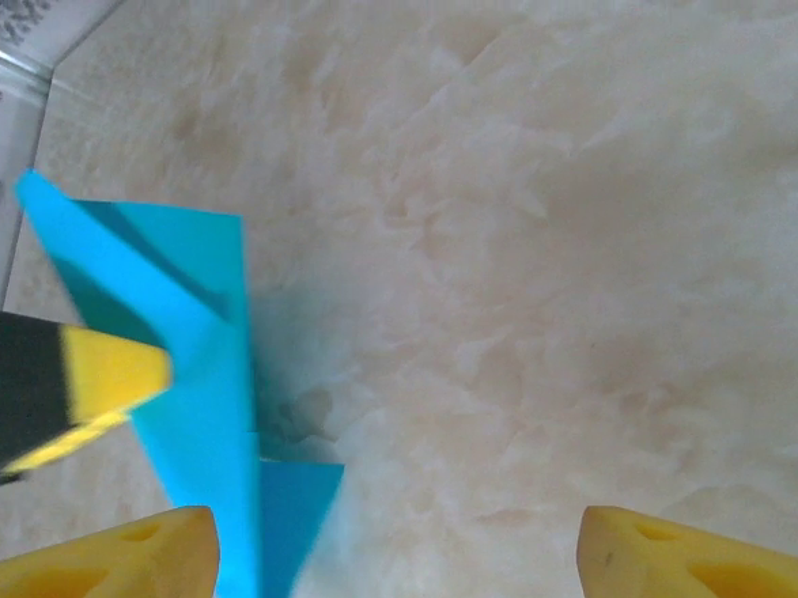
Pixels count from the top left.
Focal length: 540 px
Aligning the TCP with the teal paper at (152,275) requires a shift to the left.
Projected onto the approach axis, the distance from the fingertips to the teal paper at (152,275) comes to 13.0 centimeters.
